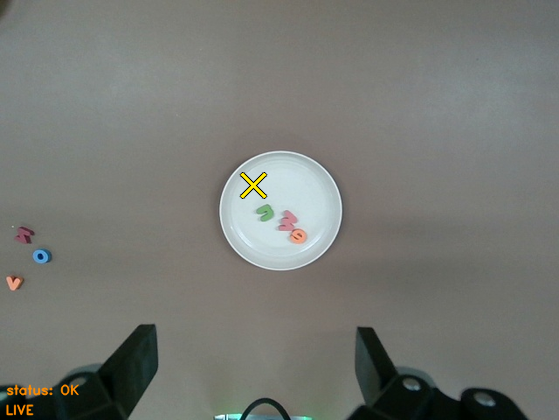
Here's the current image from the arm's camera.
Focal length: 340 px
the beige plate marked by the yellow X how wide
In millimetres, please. 200
